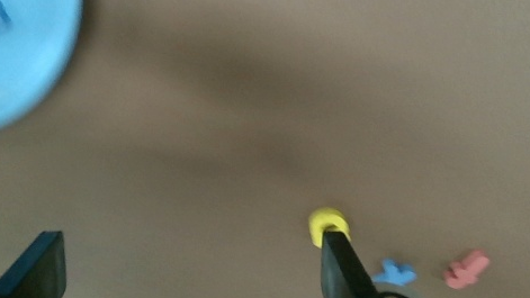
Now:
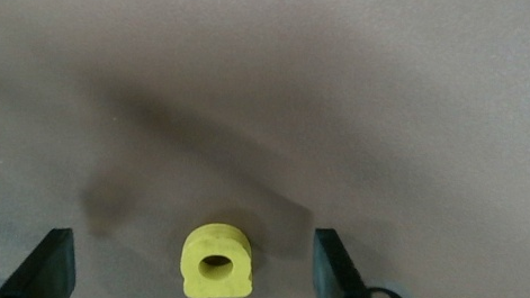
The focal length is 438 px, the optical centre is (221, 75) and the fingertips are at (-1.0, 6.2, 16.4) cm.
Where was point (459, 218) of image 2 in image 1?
[459, 185]
